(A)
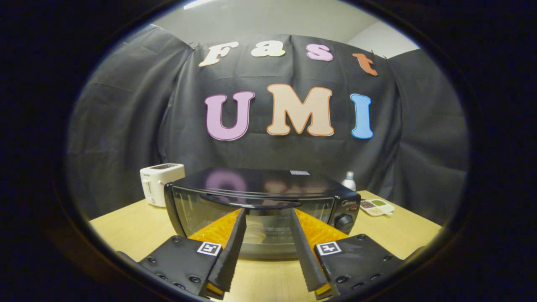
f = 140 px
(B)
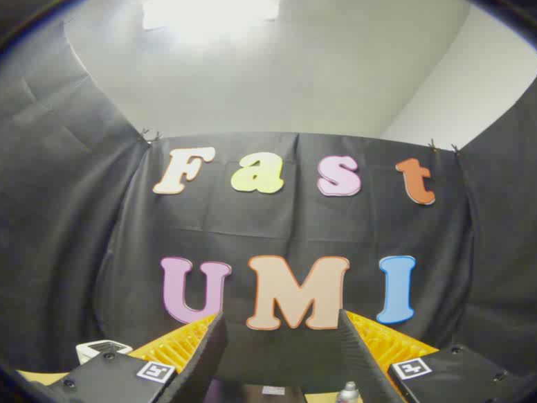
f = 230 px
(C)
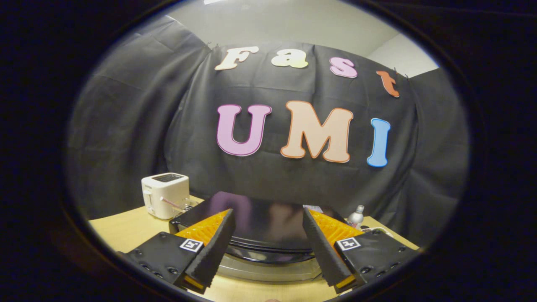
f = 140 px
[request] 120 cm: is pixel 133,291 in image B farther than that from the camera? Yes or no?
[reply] No
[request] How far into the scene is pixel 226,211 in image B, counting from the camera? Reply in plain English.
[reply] I'd say 92.5 cm.
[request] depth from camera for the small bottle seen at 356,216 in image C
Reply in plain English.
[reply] About 37.1 cm from the camera.
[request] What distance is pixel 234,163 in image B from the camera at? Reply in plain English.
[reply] Somewhere near 110.1 cm.
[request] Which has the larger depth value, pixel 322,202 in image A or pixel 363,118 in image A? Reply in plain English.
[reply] Pixel 363,118 in image A is further away.
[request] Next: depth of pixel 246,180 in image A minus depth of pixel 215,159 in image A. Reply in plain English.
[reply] I'd say -44.6 cm.
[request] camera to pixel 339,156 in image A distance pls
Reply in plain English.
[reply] Depth: 68.5 cm.
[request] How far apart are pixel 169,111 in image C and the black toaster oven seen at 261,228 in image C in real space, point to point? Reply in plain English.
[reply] My estimate is 90.4 cm.
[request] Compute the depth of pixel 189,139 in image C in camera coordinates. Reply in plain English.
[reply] 69.9 cm.
